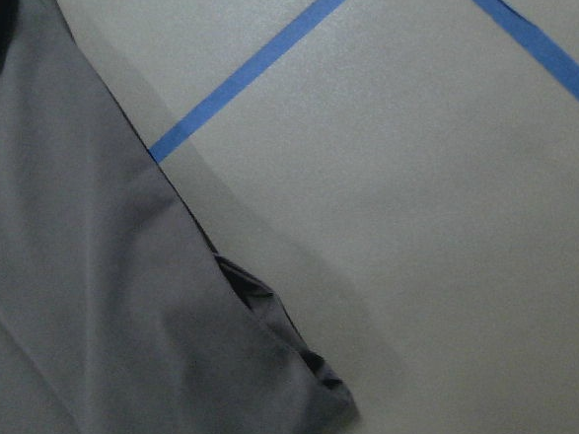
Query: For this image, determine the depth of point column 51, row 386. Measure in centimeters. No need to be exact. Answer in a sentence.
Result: The estimated depth of point column 51, row 386 from the camera is 22 centimeters.
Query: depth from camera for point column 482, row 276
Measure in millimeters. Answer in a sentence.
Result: From the lens, point column 482, row 276 is about 178 millimeters away.
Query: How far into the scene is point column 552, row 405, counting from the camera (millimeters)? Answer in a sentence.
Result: Measured from the camera, point column 552, row 405 is 165 millimeters away.
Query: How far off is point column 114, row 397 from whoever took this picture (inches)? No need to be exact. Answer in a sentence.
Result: In camera coordinates, point column 114, row 397 has a depth of 8 inches.
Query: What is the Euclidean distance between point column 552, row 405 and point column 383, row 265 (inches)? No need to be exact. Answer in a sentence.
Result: Point column 383, row 265 lies at a distance from point column 552, row 405 of about 3 inches.
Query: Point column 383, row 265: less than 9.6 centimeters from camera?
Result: no
